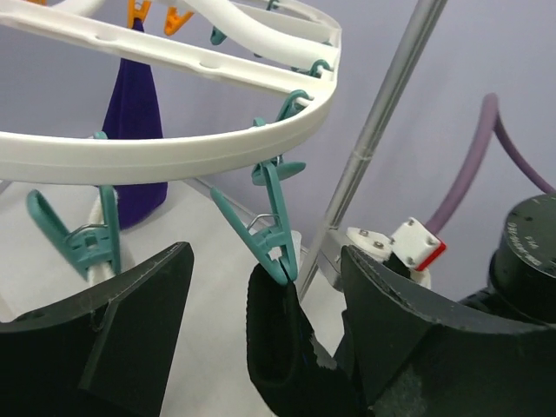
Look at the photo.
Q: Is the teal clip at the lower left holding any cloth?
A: No, it's empty.
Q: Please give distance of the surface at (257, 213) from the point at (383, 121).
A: 50.3 cm
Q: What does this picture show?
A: A robot gripper's dark fingers are near a black cloth hanging from a teal clip on a white plastic clip hanger, with a purple cloth hanging behind it.
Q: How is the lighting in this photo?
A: The lighting is soft and fairly even, though the black parts look very dark.
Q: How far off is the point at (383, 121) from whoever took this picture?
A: 31.0 cm
